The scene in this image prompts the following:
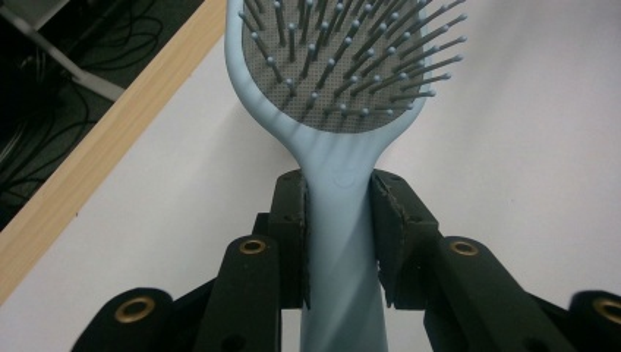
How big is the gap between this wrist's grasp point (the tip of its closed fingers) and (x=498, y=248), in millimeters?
206

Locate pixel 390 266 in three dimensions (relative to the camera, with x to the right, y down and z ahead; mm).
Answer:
(20, 22, 79)

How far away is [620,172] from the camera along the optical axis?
261 mm

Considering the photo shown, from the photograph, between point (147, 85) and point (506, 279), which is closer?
point (506, 279)

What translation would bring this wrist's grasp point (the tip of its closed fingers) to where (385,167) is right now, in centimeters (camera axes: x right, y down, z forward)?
(6.1, -1.5, 18.4)

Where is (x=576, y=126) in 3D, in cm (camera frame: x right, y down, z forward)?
(23.8, -4.4, 28.2)

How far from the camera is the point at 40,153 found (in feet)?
4.396

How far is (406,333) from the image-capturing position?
241 millimetres

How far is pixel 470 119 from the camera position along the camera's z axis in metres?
0.302

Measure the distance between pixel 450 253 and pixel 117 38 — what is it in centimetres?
189.3

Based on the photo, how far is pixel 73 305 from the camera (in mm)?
296

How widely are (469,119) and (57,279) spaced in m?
0.429

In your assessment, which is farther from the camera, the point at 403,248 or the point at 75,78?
the point at 75,78

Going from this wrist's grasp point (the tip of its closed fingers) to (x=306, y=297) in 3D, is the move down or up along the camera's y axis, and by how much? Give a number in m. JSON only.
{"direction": "down", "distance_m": 0.023}

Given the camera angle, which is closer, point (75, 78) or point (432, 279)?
point (432, 279)

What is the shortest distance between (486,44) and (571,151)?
0.450ft

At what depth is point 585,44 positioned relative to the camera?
31.2cm

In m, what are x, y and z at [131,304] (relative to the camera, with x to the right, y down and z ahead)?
(-0.033, 0.023, 0.057)

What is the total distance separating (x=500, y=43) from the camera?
0.330m

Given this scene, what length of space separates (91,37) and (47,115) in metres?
0.464

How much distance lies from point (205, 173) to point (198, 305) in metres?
0.279

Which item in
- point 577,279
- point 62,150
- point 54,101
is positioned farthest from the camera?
point 54,101

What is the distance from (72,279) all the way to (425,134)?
37.0 cm

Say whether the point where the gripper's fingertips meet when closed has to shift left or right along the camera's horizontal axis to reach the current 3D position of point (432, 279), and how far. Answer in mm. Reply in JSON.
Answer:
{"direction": "right", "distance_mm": 17}

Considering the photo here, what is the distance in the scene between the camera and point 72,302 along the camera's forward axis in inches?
11.71

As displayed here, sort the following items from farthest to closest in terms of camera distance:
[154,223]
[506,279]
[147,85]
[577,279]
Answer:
[147,85]
[154,223]
[577,279]
[506,279]

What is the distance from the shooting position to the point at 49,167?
1.302 m
